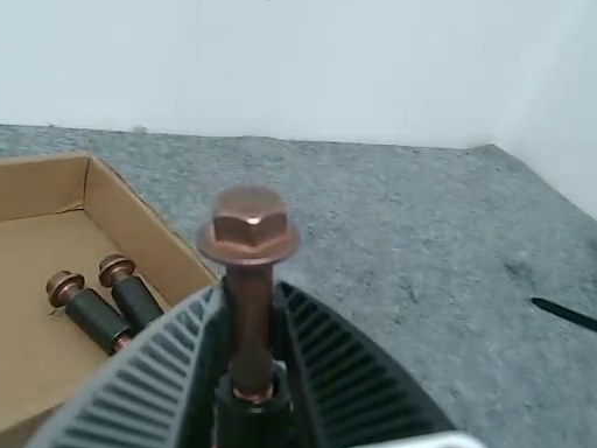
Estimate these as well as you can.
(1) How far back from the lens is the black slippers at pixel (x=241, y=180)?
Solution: I don't see the black slippers anywhere in the frame.
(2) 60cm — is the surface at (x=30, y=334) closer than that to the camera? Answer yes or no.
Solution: yes
